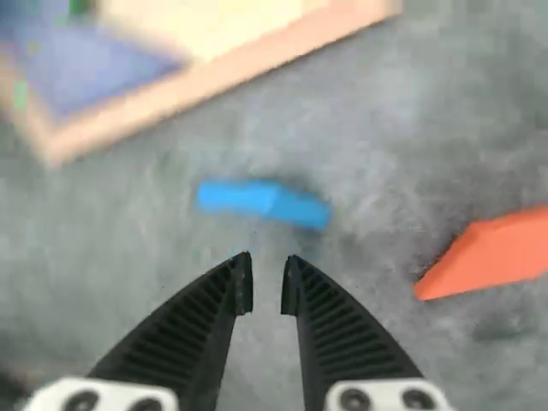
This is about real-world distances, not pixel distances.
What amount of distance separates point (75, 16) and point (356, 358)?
0.399ft

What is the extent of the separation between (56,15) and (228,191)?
7.2cm

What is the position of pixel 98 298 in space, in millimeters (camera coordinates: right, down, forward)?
(-75, 38, 158)

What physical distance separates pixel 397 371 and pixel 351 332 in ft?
0.048

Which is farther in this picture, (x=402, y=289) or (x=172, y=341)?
(x=402, y=289)

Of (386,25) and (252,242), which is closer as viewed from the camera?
(386,25)

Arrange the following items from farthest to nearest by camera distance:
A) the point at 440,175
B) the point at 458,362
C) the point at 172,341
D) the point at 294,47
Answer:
the point at 458,362
the point at 440,175
the point at 294,47
the point at 172,341

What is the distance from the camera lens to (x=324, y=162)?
5.47 inches

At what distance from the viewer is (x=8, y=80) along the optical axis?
11.8 cm

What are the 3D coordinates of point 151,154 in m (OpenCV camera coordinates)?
(-0.046, -0.018, 0.137)

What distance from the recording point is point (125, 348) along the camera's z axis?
0.085 metres

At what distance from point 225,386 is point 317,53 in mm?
147

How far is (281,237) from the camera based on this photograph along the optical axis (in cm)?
15.0

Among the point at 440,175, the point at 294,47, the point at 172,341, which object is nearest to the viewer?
the point at 172,341

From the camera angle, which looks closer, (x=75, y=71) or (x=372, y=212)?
(x=75, y=71)

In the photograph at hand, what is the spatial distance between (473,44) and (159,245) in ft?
0.430

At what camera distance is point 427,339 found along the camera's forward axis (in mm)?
170

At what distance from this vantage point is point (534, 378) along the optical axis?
18.0cm

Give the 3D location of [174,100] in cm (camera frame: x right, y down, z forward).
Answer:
(-3.4, -3.3, 12.1)

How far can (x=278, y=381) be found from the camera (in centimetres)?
17.7

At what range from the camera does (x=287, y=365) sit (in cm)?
17.4

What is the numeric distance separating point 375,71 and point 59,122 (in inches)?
4.06

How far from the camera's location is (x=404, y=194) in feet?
0.472
